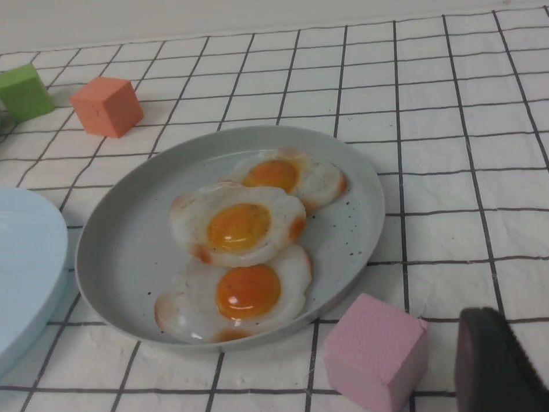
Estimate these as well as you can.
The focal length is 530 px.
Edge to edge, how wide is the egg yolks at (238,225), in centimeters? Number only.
4.0

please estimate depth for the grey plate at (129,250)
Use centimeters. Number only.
33.8

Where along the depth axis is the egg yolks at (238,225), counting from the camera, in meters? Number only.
0.318

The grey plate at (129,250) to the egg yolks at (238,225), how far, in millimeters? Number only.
77

